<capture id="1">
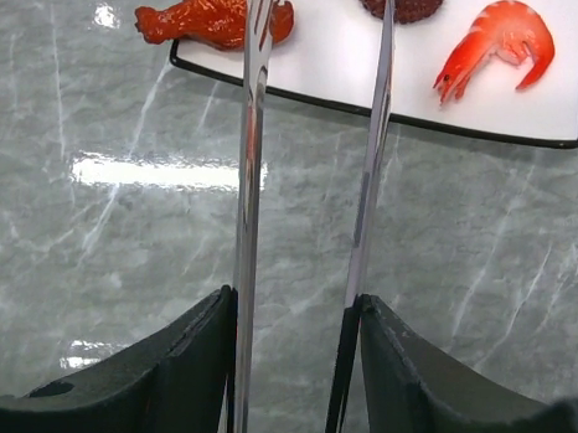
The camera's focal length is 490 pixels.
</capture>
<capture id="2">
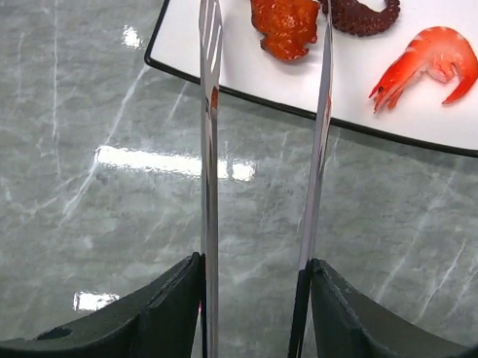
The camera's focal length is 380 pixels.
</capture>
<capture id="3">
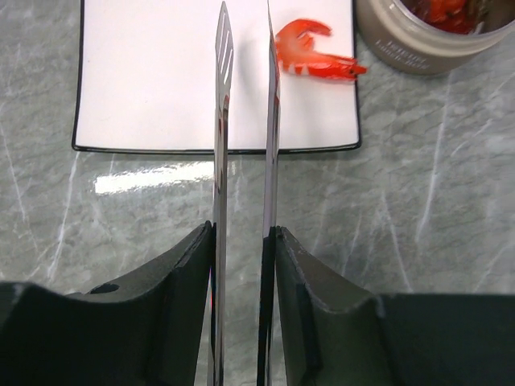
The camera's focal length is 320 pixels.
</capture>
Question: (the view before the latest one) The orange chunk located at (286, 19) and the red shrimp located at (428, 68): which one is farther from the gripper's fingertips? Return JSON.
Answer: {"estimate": "red shrimp"}

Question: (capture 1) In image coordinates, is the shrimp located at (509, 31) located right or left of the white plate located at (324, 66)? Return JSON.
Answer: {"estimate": "right"}

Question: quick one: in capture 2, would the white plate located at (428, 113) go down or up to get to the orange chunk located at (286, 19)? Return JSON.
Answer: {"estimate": "up"}

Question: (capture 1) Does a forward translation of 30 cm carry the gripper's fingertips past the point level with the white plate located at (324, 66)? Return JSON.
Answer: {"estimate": true}

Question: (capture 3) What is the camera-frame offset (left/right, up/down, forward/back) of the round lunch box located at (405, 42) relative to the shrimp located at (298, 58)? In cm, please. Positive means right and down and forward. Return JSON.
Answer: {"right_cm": 7.3, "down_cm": -0.4, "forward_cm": -1.9}

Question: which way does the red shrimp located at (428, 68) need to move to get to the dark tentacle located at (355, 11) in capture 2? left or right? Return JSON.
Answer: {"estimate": "left"}

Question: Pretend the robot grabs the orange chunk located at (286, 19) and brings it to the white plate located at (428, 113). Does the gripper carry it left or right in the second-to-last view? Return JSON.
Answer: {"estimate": "right"}

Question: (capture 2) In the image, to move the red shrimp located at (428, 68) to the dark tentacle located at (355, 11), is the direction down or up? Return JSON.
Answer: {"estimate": "up"}

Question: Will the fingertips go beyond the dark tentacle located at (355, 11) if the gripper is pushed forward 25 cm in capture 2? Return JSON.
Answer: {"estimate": true}

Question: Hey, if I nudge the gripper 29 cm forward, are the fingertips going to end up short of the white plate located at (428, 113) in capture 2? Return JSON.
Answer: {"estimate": false}

